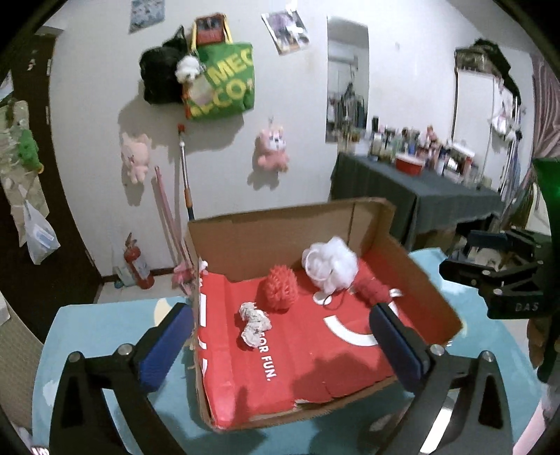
Between the spot at 249,342 and the red spiky ball @ 280,287, what's closest to the camera?
A) the spot at 249,342 B) the red spiky ball @ 280,287
Answer: A
Can you tell how far the spot at 330,357 is from the camera?
A) 0.14 meters B) 0.27 meters
Answer: B
I'm checking: the green bag @ 221,84 further than 2 meters from the camera?
A) Yes B) No
Answer: B
Estimate depth: the dark-covered side table @ 413,182.
A) 1.61 meters B) 0.42 meters C) 0.82 meters
Answer: C
What's farther from the viewpoint: the spot at 343,296 or the shallow cardboard box @ 430,280?
A) the spot at 343,296 B) the shallow cardboard box @ 430,280
Answer: A
Between the small white crumpled cloth @ 253,323 and the spot at 250,236, how much farther out is the latter?
A) 0.04 meters B) 0.06 meters
Answer: B
Which of the spot at 330,209 and the spot at 173,117 is the camera farther from?
A) the spot at 173,117 B) the spot at 330,209
Answer: A
Measure how far the red spiky ball @ 280,287 and the dark-covered side table @ 413,182 are from each other.
A) 0.09 meters B) 0.86 meters C) 0.40 meters D) 0.19 meters
Answer: B
